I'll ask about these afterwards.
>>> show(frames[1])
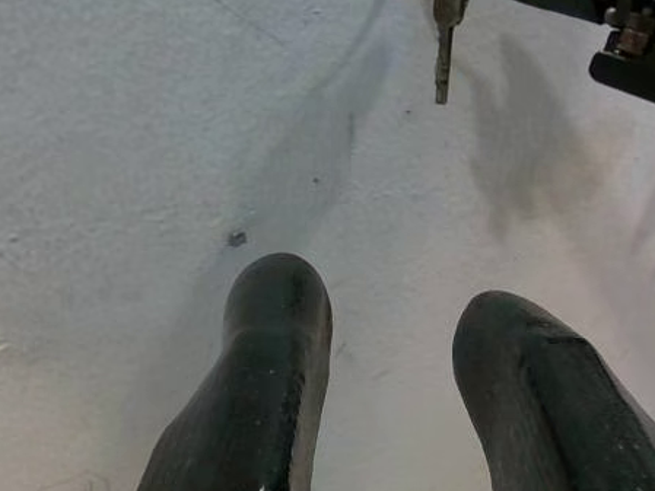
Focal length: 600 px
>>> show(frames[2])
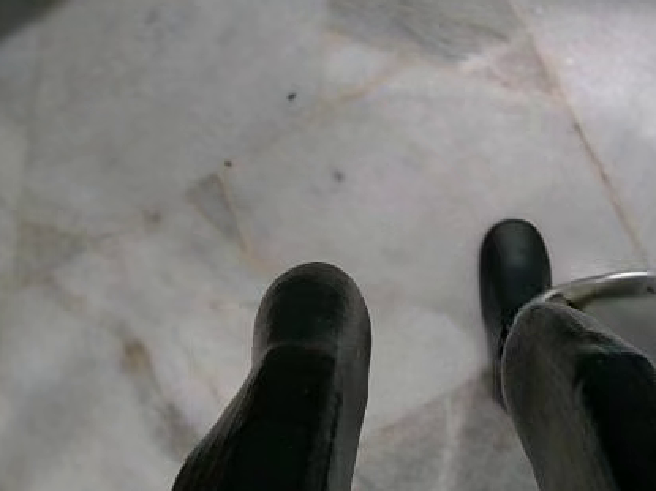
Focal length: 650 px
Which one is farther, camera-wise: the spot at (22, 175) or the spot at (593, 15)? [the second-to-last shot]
spot at (22, 175)
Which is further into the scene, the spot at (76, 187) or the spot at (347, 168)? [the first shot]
spot at (347, 168)
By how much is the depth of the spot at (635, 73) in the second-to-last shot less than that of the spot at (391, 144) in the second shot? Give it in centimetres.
46.1
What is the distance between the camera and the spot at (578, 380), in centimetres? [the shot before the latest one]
6.7
